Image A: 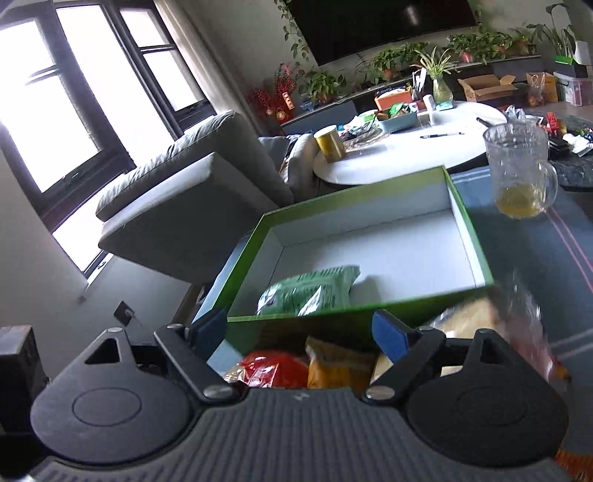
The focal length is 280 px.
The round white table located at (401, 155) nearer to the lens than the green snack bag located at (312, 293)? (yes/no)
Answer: no
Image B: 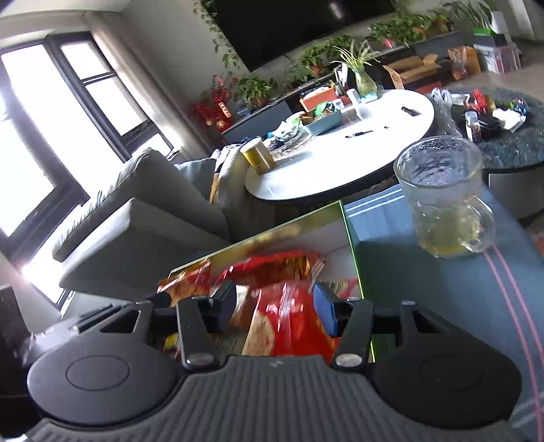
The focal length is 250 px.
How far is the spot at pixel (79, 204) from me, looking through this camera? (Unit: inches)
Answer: 45.9 inches
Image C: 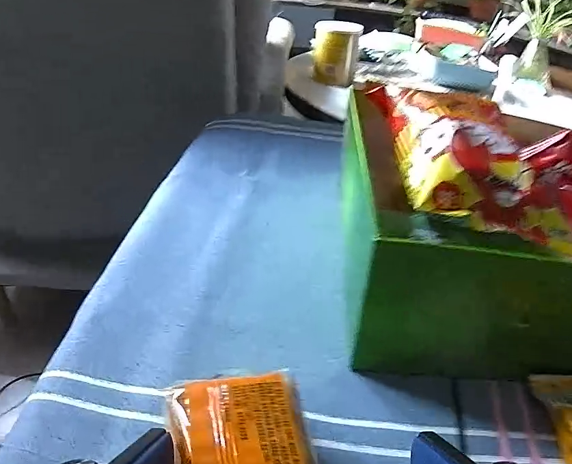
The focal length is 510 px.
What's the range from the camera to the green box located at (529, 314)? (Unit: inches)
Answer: 7.8 inches
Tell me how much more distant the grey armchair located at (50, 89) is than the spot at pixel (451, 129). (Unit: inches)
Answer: 10.9 inches
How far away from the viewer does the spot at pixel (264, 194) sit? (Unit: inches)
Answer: 13.9 inches
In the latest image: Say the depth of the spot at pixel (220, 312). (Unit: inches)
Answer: 9.8 inches
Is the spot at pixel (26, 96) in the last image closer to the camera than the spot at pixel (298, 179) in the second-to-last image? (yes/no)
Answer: yes
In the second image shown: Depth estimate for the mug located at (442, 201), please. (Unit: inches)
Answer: 6.7 inches
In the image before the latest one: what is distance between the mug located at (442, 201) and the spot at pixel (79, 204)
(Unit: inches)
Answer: 64.2 inches
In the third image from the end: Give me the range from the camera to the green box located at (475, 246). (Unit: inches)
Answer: 8.0 inches
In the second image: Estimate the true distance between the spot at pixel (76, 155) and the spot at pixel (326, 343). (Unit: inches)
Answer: 73.0 inches
